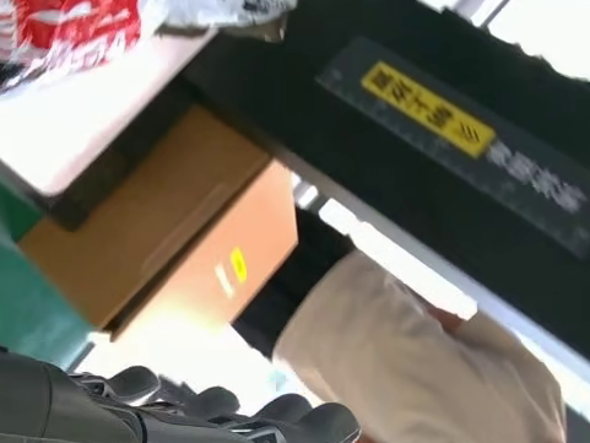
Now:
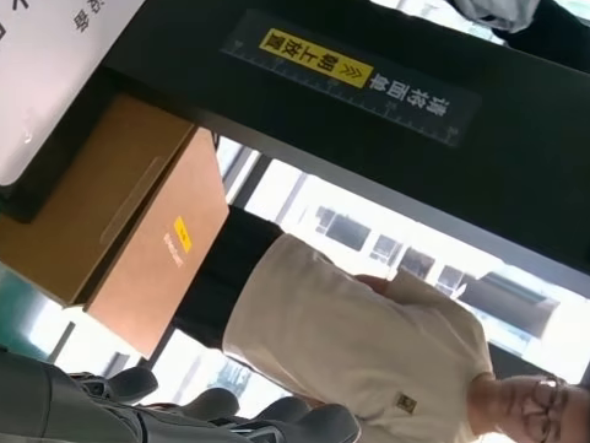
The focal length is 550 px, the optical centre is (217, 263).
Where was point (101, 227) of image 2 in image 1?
[147, 252]
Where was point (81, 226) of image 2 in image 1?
[126, 246]
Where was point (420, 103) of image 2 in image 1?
[547, 191]
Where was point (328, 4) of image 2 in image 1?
[456, 44]
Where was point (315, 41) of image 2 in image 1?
[429, 86]
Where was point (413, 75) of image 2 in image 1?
[544, 150]
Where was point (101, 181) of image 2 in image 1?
[157, 200]
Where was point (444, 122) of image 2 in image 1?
[573, 220]
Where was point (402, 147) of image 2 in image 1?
[512, 241]
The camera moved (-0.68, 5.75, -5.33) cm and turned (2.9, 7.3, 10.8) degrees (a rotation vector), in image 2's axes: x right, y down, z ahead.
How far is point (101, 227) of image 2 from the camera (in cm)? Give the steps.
In image 1: (147, 252)
Lens distortion: small
With the camera's turn undone = (147, 252) rotated by (-2.9, -7.3, -10.8) degrees = (76, 300)
Shift in y = 300 - 227 = 73 px
Pixels from centre = 300 - 263 = 37 px
Depth = (focal length × move down - pixels from centre × move ahead) / shift = (550 × 5.75 - 37 × (-5.33)) / 73 = (3162.5 - (-197.21)) / 73 = 3359.71 / 73 = 46.0 cm
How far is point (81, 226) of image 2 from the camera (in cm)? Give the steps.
In image 1: (126, 246)
Lens distortion: small
With the camera's turn undone = (126, 246) rotated by (-2.9, -7.3, -10.8) degrees = (53, 298)
Shift in y = 298 - 226 = 72 px
Pixels from centre = 298 - 263 = 35 px
Depth = (focal length × move down - pixels from centre × move ahead) / shift = (550 × 5.75 - 35 × (-5.33)) / 72 = (3162.5 - (-186.55)) / 72 = 3349.05 / 72 = 46.5 cm
